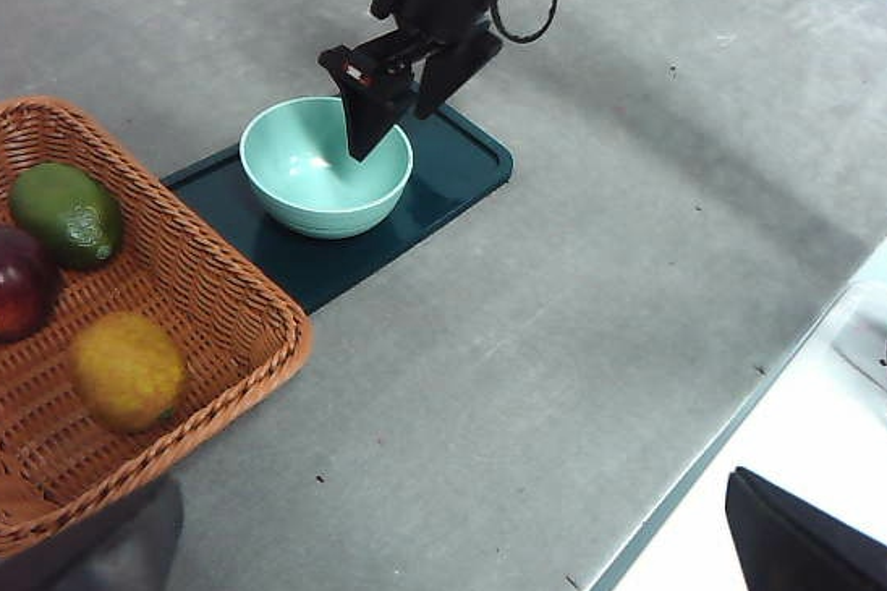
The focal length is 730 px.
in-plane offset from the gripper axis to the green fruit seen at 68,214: Left 239 millimetres, then down 30 millimetres.
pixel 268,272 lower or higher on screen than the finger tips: Higher.
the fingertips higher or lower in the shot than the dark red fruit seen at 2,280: Lower.
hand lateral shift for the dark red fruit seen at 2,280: Left 257 millimetres.
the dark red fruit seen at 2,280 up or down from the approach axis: Down.
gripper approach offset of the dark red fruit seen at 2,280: 291 millimetres.
